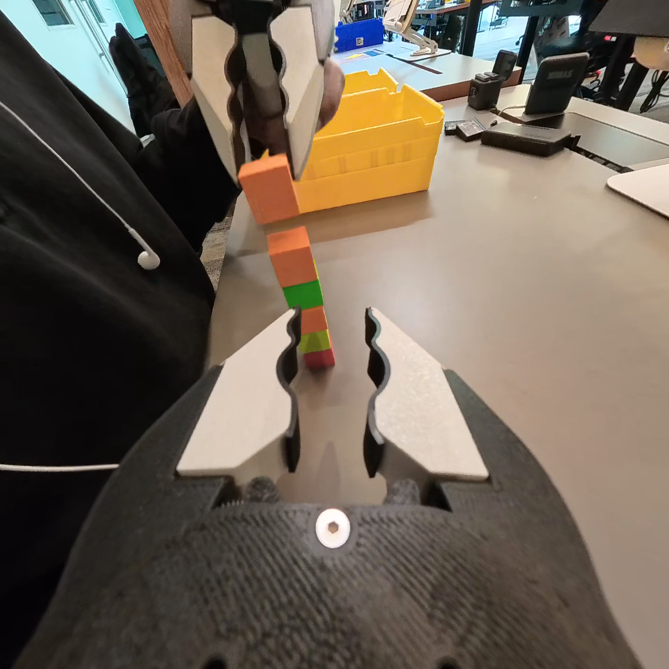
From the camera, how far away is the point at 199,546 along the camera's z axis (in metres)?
0.05

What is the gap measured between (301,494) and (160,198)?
1.221 ft

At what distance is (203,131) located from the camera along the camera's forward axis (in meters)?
0.30

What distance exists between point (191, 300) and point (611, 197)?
1.767 ft

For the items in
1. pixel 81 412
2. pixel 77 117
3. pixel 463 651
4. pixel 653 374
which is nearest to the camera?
pixel 463 651

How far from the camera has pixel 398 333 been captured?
111 mm

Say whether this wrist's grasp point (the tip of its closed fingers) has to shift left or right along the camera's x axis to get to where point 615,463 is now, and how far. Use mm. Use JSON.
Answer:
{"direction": "right", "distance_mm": 180}

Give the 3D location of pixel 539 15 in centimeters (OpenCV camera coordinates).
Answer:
(138.8, -216.2, 190.0)

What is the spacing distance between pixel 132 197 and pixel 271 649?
0.35 metres

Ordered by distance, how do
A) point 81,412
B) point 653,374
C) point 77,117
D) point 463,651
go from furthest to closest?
point 77,117, point 653,374, point 81,412, point 463,651

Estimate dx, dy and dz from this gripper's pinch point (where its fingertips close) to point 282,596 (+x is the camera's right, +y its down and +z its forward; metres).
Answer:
(-0.008, 0.054, -0.110)

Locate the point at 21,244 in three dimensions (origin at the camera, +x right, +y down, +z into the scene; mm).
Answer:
(-184, -53, 165)

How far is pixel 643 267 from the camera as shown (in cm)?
28.3

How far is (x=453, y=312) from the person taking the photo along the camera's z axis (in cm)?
28.2

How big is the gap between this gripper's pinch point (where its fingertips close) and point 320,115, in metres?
0.14

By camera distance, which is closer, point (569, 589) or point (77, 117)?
point (569, 589)

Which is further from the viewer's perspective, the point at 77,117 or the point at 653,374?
the point at 77,117

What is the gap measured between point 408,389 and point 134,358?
21.2 centimetres

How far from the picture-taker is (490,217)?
0.38 meters

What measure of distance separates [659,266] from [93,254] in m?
0.51

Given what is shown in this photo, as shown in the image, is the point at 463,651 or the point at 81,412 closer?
the point at 463,651

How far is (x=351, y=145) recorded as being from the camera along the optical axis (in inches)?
15.13

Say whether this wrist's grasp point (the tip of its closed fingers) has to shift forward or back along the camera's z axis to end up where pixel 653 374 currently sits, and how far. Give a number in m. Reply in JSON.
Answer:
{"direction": "forward", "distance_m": 0.061}

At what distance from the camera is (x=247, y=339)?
29.9 centimetres

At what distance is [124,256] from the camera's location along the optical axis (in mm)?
239

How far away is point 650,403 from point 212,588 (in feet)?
0.95

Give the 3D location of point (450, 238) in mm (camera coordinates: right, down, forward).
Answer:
(150, -124, 361)
